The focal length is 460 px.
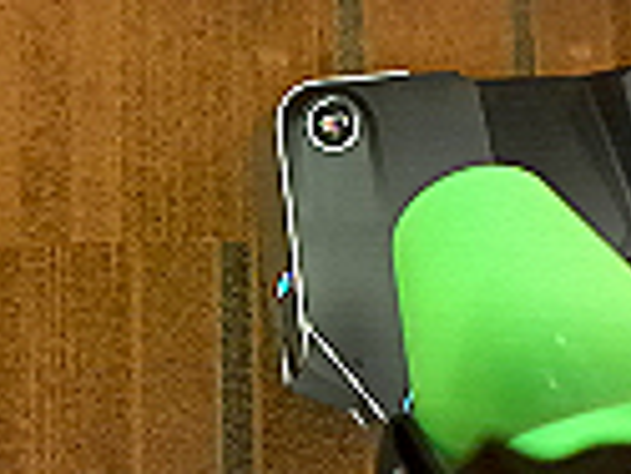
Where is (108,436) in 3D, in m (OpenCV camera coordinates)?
(-0.297, 0.288, 0.680)

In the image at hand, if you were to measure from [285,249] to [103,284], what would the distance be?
1.211 feet

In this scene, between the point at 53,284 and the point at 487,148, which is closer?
the point at 487,148

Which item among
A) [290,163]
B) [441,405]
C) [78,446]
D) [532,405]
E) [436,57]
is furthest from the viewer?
[436,57]

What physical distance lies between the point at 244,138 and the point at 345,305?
39.7 centimetres

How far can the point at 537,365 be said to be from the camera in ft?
0.335

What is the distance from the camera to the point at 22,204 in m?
0.686

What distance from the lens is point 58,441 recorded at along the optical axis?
0.670m

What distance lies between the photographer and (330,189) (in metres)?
0.455

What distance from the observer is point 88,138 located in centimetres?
70.4

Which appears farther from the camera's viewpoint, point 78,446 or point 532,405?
point 78,446

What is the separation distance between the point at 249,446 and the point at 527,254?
0.676 metres

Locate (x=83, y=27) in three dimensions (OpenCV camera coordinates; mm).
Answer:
(-349, -317, 713)

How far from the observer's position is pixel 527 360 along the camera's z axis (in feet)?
0.343

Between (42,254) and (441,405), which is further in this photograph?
(42,254)

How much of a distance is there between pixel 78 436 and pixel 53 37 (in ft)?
1.922

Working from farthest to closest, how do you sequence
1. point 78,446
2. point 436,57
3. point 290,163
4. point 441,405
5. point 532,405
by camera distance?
point 436,57, point 78,446, point 290,163, point 441,405, point 532,405

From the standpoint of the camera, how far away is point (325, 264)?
0.441 metres

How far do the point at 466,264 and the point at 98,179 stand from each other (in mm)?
681

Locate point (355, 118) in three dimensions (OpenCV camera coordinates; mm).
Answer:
(42, -121, 464)

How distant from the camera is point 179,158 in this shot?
2.358ft

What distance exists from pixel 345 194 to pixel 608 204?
317mm

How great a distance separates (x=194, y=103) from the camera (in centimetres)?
72.7
